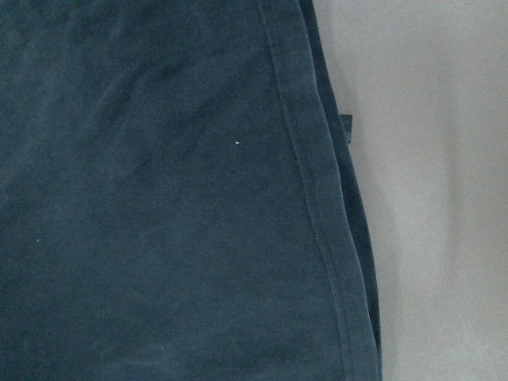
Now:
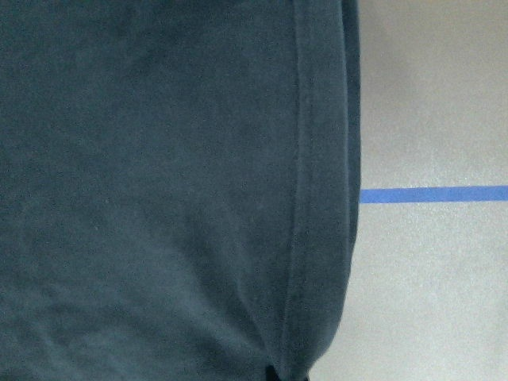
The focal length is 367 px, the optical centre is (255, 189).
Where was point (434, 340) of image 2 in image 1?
out of view
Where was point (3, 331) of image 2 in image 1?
out of view
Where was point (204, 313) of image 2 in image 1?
out of view
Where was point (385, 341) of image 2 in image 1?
out of view
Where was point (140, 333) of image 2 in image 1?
out of view
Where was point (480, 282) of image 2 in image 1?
out of view
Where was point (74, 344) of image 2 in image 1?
out of view
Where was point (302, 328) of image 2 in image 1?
out of view
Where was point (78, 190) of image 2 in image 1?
out of view
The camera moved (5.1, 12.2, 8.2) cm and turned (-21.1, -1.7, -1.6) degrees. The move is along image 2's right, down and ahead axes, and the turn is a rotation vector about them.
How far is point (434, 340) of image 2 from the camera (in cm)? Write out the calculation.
Same point in image 1: out of view, so can't triangulate
Depth ≈ 27.6 cm
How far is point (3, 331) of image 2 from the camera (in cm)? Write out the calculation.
Same point in image 1: out of view, so can't triangulate
Depth ≈ 25.0 cm
